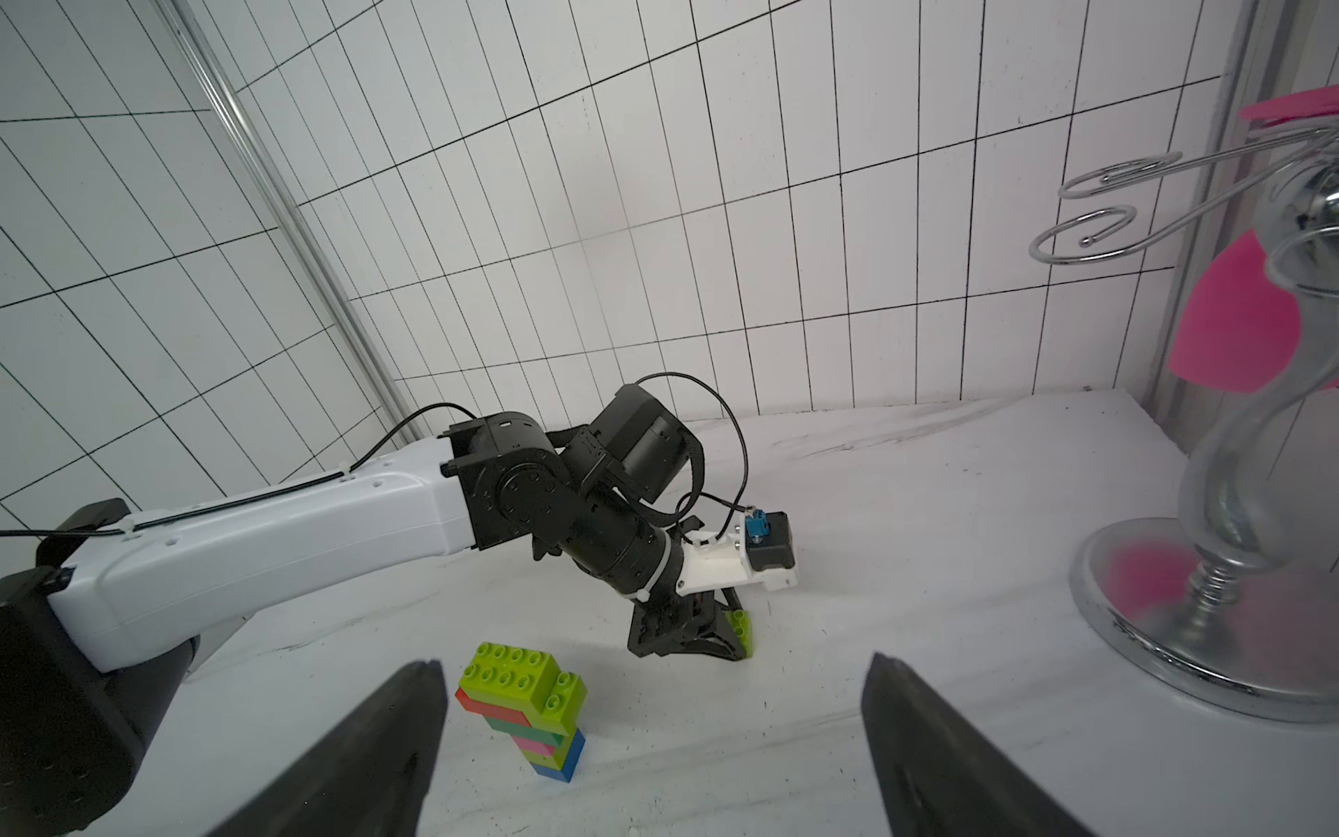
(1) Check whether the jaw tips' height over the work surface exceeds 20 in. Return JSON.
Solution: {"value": false}
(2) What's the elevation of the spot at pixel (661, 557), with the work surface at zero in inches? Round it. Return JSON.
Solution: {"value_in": 5}
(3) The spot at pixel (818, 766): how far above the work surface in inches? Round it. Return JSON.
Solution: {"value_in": 0}
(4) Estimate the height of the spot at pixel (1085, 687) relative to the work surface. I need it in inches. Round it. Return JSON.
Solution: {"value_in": 0}
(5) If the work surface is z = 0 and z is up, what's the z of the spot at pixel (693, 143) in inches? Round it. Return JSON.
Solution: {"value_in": 14}
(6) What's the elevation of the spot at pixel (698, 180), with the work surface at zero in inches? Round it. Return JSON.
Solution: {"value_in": 13}
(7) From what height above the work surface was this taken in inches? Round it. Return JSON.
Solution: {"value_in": 15}
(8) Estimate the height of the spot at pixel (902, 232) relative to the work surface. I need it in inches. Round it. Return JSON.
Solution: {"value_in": 9}
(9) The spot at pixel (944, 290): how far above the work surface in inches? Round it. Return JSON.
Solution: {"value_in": 6}
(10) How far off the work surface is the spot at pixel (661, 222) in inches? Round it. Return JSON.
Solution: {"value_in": 11}
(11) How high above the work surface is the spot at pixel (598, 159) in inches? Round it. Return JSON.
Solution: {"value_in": 15}
